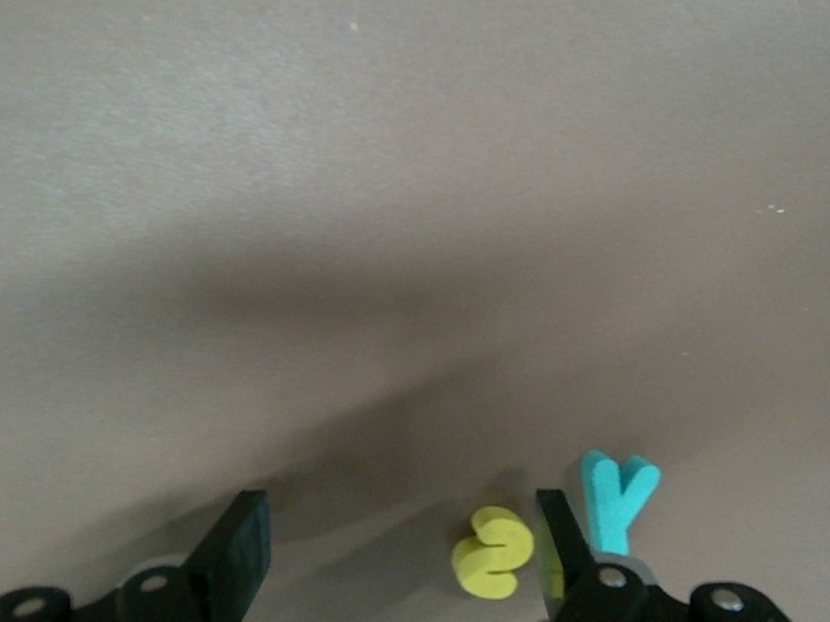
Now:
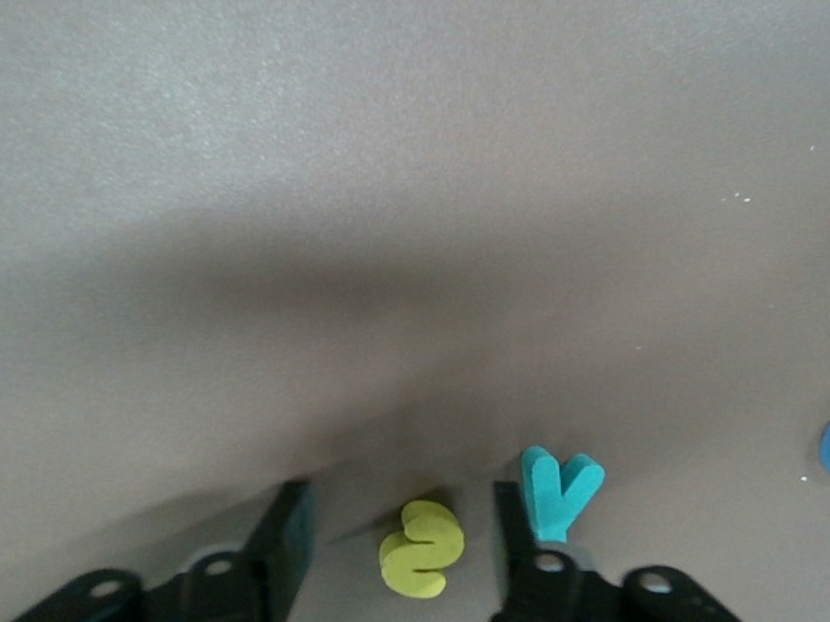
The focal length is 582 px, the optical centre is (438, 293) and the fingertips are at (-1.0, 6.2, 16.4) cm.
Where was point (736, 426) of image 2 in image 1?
[776, 424]
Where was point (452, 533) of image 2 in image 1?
[522, 535]
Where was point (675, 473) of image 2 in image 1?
[722, 470]
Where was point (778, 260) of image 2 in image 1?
[809, 266]
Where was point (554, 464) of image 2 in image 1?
[613, 467]
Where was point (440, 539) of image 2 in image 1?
[512, 542]
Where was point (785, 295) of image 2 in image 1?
[817, 298]
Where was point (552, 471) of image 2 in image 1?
[612, 474]
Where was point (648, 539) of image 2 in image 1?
[700, 535]
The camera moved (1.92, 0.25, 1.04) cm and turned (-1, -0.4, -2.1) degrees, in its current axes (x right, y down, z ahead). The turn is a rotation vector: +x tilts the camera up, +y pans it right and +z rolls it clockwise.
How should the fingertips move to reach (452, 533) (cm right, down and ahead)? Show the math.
Same point in image 1: (522, 535)
Lens distortion: small
Corrected for the turn = (522, 535) rotated by (1, 0.4, 2.1) degrees = (517, 526)
Parallax in x = 517 - 452 = 65 px
Pixels from centre = 517 - 438 = 79 px
Depth = (focal length × move right - pixels from centre × move ahead) / parallax = (582 × 1.92 - 79 × 1.04) / 65 = (1117.44 - 82.16) / 65 = 1035.28 / 65 = 15.9 cm
Right of the camera = (x - centre x) × depth / focal length = (452 - 438) × 15.9 / 582 = 0.4 cm
Down from the camera = (y - centre y) × depth / focal length = (533 - 293) × 15.9 / 582 = 6.6 cm
From the fingertips = (right, down, depth) - fingertips = (0.4, 6.6, 15.9) - (-1.0, 6.2, 16.4) = (1.4, 0.4, -0.5) cm
Would closing now pinch that exact spot? yes
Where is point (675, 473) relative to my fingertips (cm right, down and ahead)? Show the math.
Same point in image 1: (722, 470)
Lens distortion: small
Corrected for the turn = (722, 470) rotated by (1, 0.4, 2.1) degrees = (719, 470)
Parallax in x = 719 - 675 = 44 px
Pixels from centre = 719 - 438 = 281 px
Depth = (focal length × move right - pixels from centre × move ahead) / parallax = (582 × 1.92 - 281 × 1.04) / 44 = (1117.44 - 292.24) / 44 = 825.2 / 44 = 18.8 cm
Right of the camera = (x - centre x) × depth / focal length = (675 - 438) × 18.8 / 582 = 7.7 cm
Down from the camera = (y - centre y) × depth / focal length = (473 - 293) × 18.8 / 582 = 5.8 cm
From the fingertips = (right, down, depth) - fingertips = (7.7, 5.8, 18.8) - (-1.0, 6.2, 16.4) = (8.7, -0.4, 2.4) cm
Would closing now pinch that exact spot? no
